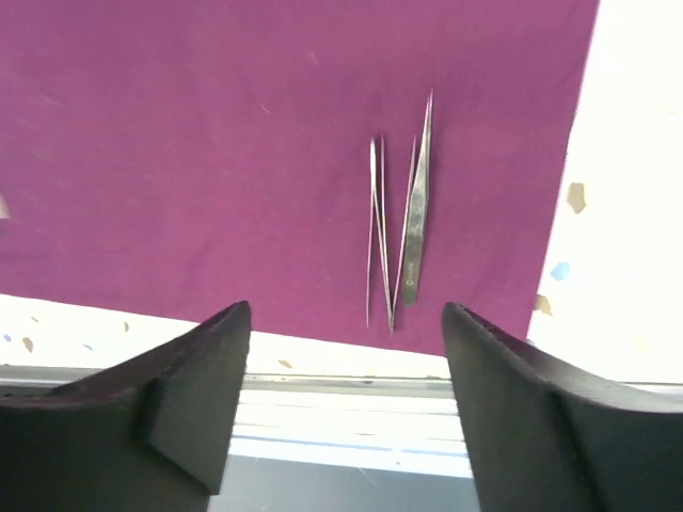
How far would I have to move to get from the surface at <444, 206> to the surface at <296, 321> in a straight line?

Roughly 5.6 inches.

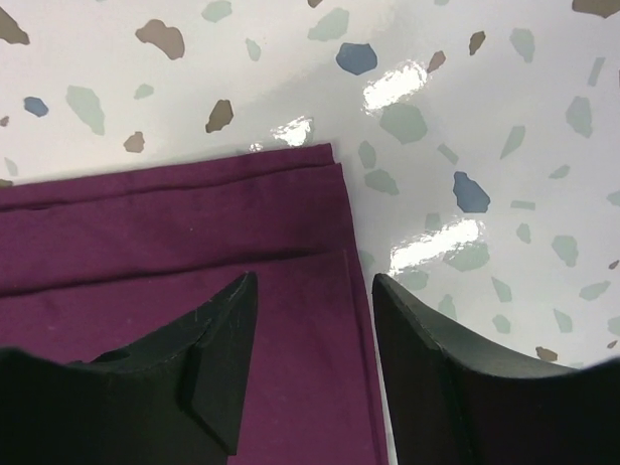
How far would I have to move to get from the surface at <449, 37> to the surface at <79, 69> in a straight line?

Roughly 5.8 inches.

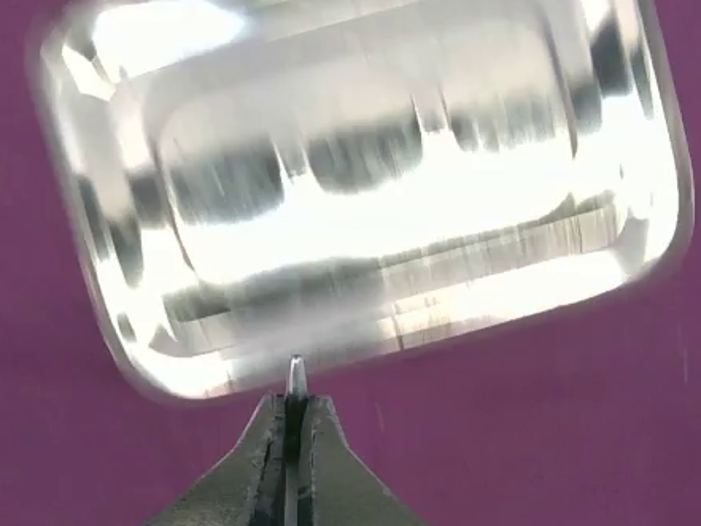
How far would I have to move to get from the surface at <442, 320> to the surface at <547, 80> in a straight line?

Roughly 4.3 inches.

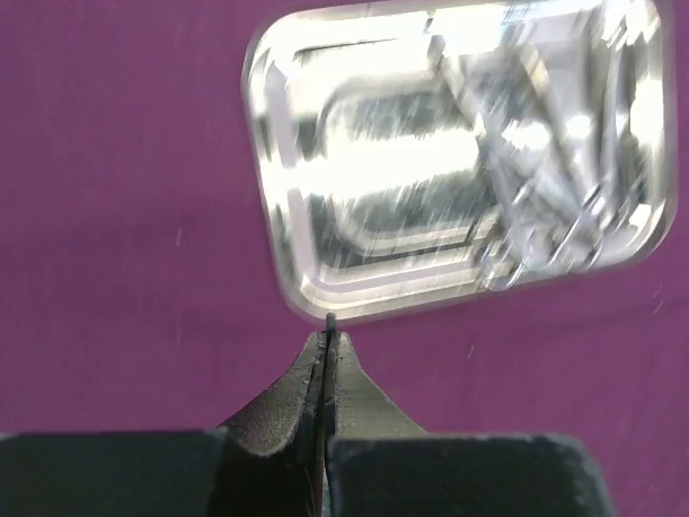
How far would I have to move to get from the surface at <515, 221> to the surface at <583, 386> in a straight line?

Roughly 4.8 inches.

